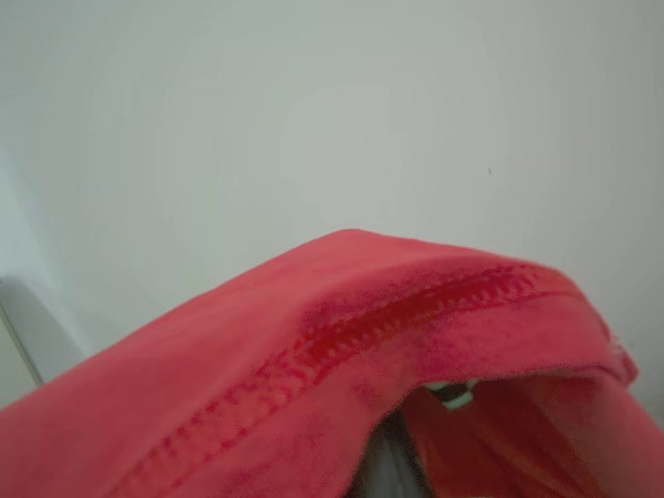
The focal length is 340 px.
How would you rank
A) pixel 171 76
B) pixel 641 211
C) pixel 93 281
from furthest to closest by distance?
pixel 93 281, pixel 171 76, pixel 641 211

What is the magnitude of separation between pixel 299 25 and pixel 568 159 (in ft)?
1.492

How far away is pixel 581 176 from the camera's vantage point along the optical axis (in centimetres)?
48.0

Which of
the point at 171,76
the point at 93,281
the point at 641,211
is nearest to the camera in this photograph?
the point at 641,211

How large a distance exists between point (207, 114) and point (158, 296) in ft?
1.338

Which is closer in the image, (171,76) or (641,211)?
(641,211)

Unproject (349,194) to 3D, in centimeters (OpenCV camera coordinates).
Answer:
(2.9, -9.5, 59.5)

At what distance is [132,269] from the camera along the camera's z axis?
0.735 meters

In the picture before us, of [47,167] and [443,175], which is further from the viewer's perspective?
[47,167]

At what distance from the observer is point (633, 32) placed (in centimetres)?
42.3

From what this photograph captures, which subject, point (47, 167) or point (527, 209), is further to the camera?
point (47, 167)

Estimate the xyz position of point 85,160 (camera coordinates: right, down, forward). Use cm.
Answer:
(-50.7, -18.2, 69.9)

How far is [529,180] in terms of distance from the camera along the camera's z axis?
503 mm

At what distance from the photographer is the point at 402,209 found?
1.878ft

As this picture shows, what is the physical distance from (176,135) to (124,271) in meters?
0.320

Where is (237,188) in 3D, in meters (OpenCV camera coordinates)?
(-0.182, -0.115, 0.659)

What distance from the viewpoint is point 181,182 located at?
0.690 meters

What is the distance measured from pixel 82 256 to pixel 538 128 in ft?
3.004

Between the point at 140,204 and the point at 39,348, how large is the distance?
17.40 inches

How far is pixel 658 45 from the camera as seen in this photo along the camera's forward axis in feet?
1.369

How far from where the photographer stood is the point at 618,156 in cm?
46.0

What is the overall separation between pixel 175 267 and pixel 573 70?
2.553 ft

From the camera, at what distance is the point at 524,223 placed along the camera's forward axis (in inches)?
20.41
